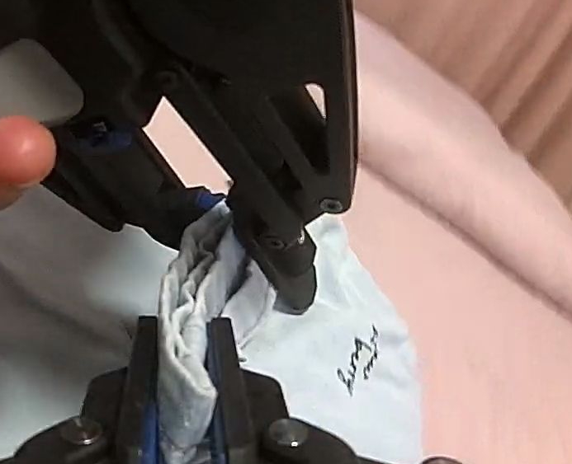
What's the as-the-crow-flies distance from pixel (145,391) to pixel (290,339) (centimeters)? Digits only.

5.7

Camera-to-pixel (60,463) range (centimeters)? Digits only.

6.6

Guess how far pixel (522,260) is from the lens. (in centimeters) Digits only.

61.2

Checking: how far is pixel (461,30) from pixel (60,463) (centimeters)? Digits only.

136.9

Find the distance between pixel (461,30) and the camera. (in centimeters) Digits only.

120.6

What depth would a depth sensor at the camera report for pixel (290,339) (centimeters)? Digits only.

14.1

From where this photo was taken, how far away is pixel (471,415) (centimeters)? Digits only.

34.5

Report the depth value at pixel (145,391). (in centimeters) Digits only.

9.0

